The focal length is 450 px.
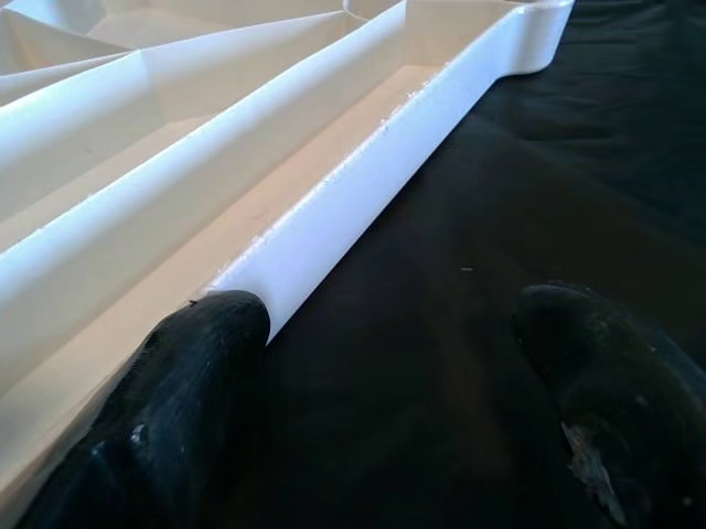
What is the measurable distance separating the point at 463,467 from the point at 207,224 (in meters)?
0.105

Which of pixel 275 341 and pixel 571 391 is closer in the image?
pixel 571 391

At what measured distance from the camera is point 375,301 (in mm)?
127

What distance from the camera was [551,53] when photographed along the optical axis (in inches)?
8.62

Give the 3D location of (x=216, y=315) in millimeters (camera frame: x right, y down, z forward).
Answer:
(-24, 10, 77)

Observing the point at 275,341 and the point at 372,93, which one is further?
the point at 372,93

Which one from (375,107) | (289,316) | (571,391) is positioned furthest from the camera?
(375,107)

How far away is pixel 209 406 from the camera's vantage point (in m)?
0.071

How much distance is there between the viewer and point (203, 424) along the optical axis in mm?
69

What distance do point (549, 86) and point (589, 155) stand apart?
0.066 metres

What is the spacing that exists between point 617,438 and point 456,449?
0.037m

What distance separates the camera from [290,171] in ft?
0.539

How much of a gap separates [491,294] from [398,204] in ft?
0.168

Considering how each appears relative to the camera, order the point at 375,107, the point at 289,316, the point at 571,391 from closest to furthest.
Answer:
the point at 571,391
the point at 289,316
the point at 375,107

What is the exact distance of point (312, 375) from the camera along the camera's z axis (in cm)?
11.1

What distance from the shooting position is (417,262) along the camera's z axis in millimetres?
138

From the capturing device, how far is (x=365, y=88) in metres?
0.198

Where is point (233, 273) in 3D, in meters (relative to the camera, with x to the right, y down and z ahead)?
(-0.025, 0.003, 0.093)

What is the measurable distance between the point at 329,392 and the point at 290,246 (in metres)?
0.036

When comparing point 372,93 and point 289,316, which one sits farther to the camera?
point 372,93

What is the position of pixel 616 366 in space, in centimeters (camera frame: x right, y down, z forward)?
(4.0, 1.7, 6.8)

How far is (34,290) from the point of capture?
0.107m

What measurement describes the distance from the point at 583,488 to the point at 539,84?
195 millimetres
